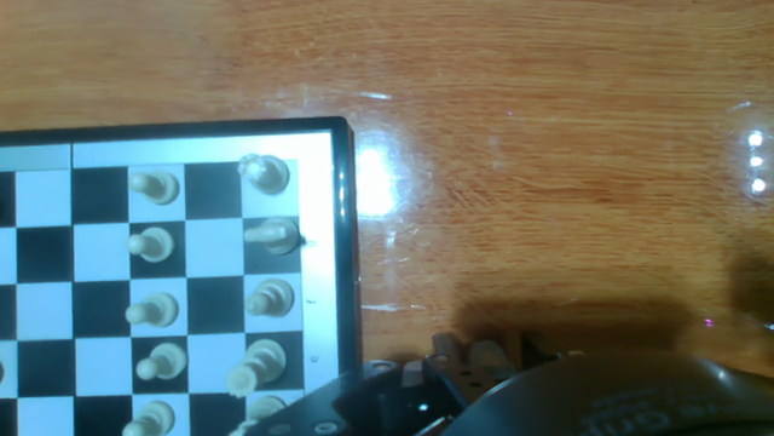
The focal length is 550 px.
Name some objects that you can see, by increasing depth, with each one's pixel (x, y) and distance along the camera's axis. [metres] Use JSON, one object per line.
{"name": "white chess pawn", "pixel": [279, 236], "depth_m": 0.192}
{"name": "white chess pawn", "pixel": [270, 175], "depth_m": 0.203}
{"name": "white chess pawn", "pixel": [265, 361], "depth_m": 0.207}
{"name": "white chess pawn", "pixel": [155, 245], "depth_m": 0.208}
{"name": "white chess pawn", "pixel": [159, 187], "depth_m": 0.210}
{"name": "white chess pawn", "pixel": [166, 361], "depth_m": 0.210}
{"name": "white chess pawn", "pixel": [273, 297], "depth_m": 0.211}
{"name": "white chess pawn", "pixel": [157, 309], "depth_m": 0.213}
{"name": "white chess pawn", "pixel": [264, 407], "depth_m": 0.213}
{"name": "black and white chessboard", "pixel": [139, 265], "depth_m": 0.218}

